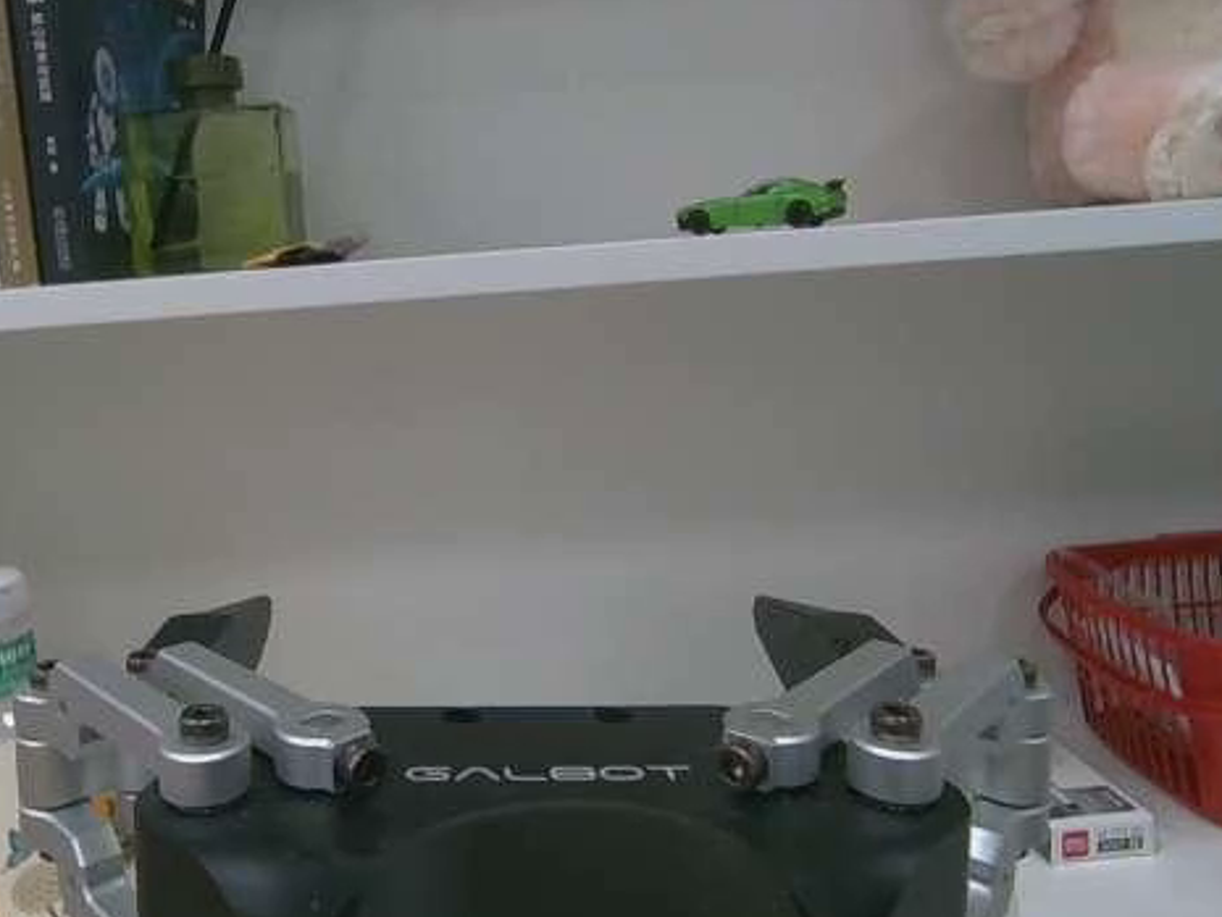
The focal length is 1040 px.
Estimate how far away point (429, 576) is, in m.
0.72
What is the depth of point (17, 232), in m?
0.51
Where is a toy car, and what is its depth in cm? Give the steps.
Location: (763, 206)
Edge pixels: (675, 212), (848, 199)
Apparent span = √((848 - 675)² + (212 - 199)²) = 173 px
Real span ≈ 8.3 cm
Distance = focal length × real span / apparent span = 1040 × 8.3 / 173 = 49.9 cm
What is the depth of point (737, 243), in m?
0.45
